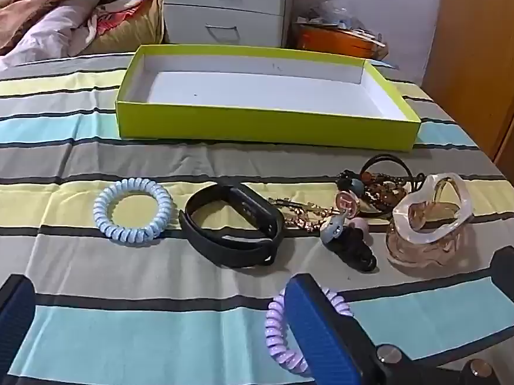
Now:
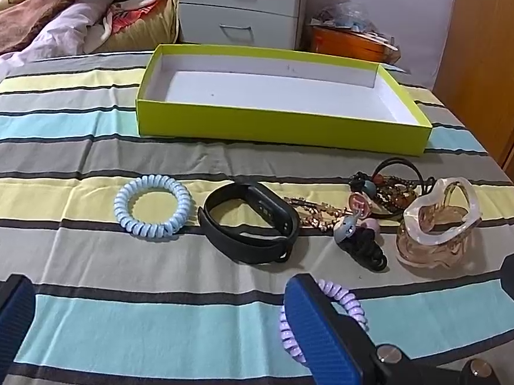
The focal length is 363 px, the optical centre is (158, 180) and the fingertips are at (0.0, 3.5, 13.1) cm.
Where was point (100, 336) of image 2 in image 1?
[81, 345]
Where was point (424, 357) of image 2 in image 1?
[421, 358]
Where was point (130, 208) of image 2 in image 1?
[109, 212]
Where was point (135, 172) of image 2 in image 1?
[115, 175]
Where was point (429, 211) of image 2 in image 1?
[419, 209]
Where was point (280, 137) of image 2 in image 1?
[265, 137]
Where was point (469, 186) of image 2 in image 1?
[460, 181]
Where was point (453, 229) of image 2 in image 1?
[445, 226]
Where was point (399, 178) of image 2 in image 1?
[387, 175]
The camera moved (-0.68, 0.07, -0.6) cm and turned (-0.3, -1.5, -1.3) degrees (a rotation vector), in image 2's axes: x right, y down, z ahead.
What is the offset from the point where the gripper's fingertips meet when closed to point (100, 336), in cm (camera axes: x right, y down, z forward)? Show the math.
In image 1: (81, 345)
Lens distortion: too large to triangulate
Estimated depth: about 17.6 cm
Right of the camera: about -3.0 cm
Down from the camera: about 8.2 cm
Offset = (right, down, depth) - fingertips = (-3.0, 8.2, 17.6) - (0.0, 3.5, 13.1) = (-3.0, 4.7, 4.5) cm
If I closed now, would that point be between the fingertips? no
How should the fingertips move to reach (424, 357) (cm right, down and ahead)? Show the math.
In image 1: (421, 358)
Lens distortion: too large to triangulate
Estimated depth: about 14.5 cm
Right of the camera: about 15.1 cm
Down from the camera: about 10.0 cm
Offset = (right, down, depth) - fingertips = (15.1, 10.0, 14.5) - (0.0, 3.5, 13.1) = (15.1, 6.5, 1.4) cm
If I closed now, would that point be between the fingertips? no
